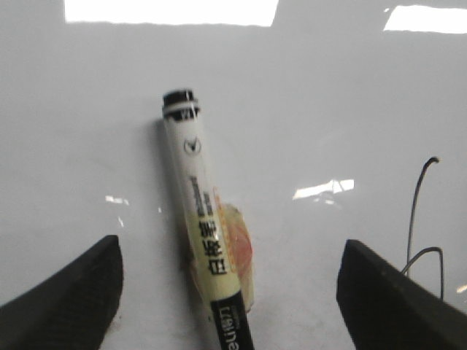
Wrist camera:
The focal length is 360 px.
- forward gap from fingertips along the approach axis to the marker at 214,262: 0.8 inches
